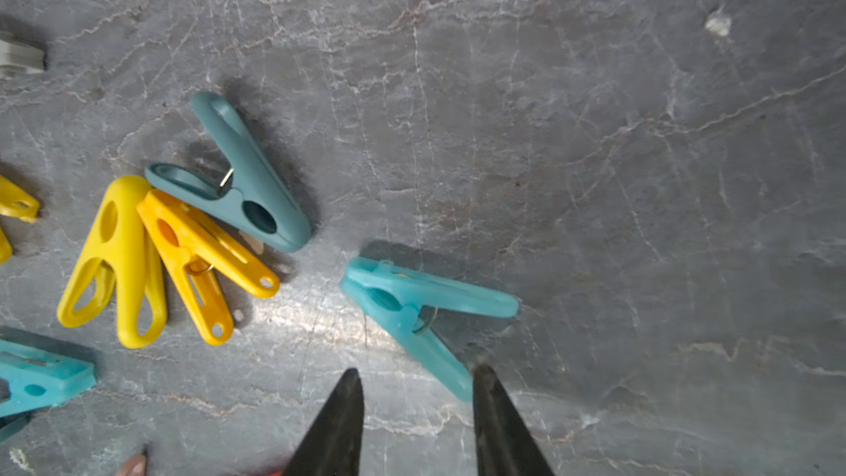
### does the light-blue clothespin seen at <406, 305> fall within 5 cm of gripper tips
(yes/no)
Yes

